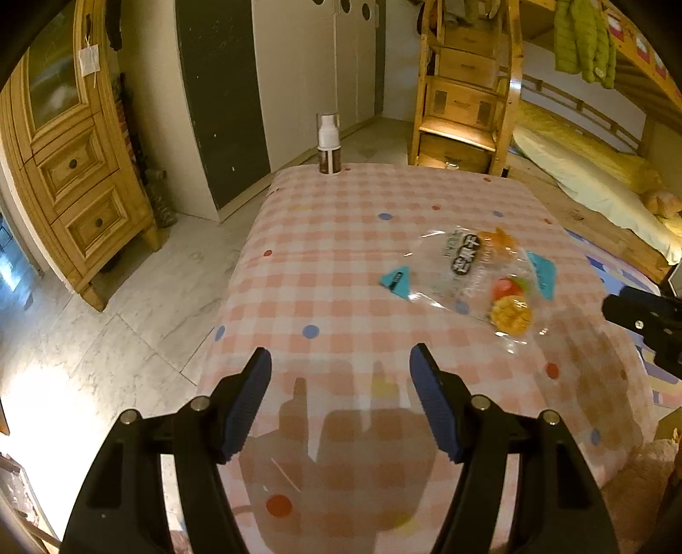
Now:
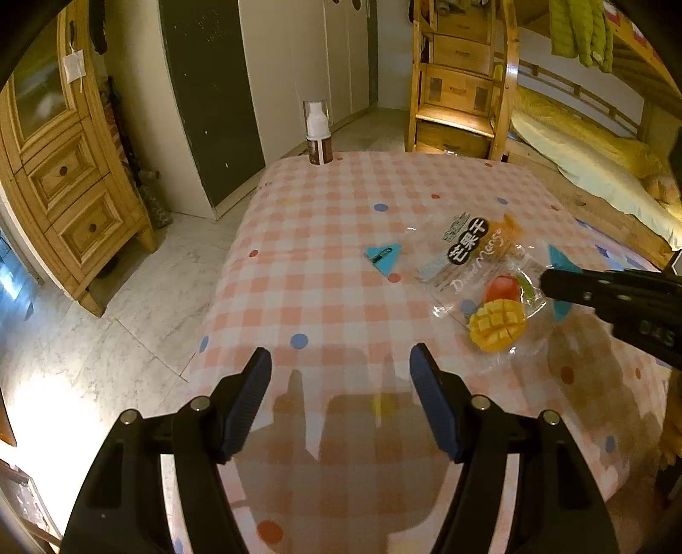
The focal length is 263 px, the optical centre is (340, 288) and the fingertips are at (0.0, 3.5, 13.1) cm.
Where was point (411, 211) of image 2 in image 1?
[412, 221]
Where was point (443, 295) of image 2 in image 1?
[441, 299]
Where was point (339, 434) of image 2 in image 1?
[340, 427]
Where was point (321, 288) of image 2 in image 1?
[330, 289]
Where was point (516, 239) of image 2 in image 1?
[507, 249]
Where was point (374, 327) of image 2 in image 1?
[377, 327]
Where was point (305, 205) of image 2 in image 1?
[315, 211]
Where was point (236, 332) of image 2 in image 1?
[250, 326]
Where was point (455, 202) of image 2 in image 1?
[453, 213]
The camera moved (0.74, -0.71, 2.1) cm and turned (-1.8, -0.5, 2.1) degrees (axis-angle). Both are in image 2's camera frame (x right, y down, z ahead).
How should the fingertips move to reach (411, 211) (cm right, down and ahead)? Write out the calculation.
In image 1: (412, 221)
Lens distortion: small
Corrected for the turn = (412, 221) rotated by (1.8, 0.5, -2.1) degrees = (412, 209)
Parallax in y = 209 - 211 = -2 px, too small to triangulate
Estimated depth ≈ 25.2 cm
Right of the camera ≈ 7.2 cm
Down from the camera ≈ -7.8 cm
From the fingertips = (right, down, depth) - fingertips = (7.2, -7.8, 25.2) - (0.0, 3.5, 13.1) = (7.2, -11.3, 12.1) cm
Between the fingers? no
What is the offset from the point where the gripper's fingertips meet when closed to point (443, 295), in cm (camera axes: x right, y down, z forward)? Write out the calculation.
In image 1: (441, 299)
Lens distortion: small
Corrected for the turn = (441, 299) rotated by (1.8, 0.5, -2.1) degrees = (444, 287)
Parallax in y = 287 - 295 = -8 px, too small to triangulate
Estimated depth ≈ 18.3 cm
Right of the camera ≈ 7.6 cm
Down from the camera ≈ 0.6 cm
From the fingertips = (right, down, depth) - fingertips = (7.6, 0.6, 18.3) - (0.0, 3.5, 13.1) = (7.6, -2.9, 5.2) cm
Between the fingers? no
